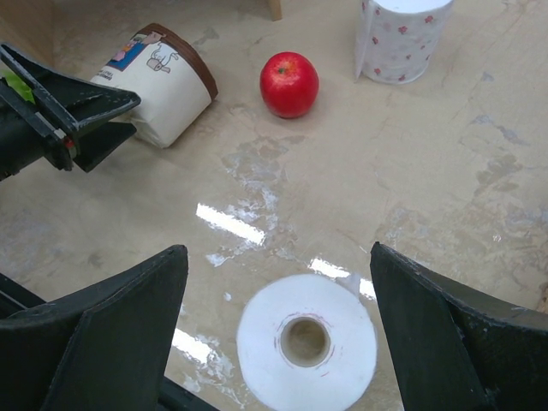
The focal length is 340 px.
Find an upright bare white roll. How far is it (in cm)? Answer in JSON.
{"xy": [306, 342], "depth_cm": 27.2}
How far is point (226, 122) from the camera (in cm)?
47.7
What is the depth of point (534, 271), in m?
0.368
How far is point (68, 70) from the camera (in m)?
0.545
